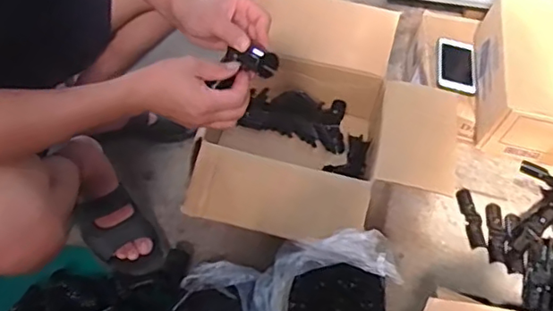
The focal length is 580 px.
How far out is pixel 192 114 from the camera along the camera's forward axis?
692 mm

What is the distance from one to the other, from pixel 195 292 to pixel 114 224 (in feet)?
0.61

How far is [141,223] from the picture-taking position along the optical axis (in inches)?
39.58

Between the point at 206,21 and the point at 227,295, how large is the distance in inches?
18.73

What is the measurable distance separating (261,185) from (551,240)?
570 millimetres

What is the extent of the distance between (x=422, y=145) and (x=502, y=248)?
255 millimetres

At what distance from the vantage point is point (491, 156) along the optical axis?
4.099 feet

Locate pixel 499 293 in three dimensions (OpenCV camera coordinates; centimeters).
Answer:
(39.6, 24.6, 106.0)

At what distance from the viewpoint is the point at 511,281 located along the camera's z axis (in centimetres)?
106.7

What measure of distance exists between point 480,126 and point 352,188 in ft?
1.13

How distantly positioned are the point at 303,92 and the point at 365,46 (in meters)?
0.16

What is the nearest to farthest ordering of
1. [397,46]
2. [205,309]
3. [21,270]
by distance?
[21,270] < [205,309] < [397,46]

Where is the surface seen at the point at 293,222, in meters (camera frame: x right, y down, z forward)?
(0.028, 0.111, 0.952)

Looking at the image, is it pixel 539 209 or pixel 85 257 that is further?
pixel 539 209

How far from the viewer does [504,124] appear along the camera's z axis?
41.97 inches

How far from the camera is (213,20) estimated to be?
0.75m

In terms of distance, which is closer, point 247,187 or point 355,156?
point 247,187

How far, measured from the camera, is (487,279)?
1.07m

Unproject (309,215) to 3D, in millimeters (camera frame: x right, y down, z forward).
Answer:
(53, 99, 954)

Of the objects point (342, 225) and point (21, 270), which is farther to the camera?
point (342, 225)

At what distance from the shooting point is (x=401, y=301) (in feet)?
3.33

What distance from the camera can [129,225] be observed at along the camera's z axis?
39.18 inches

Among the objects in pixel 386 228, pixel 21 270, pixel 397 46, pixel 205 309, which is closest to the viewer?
pixel 21 270
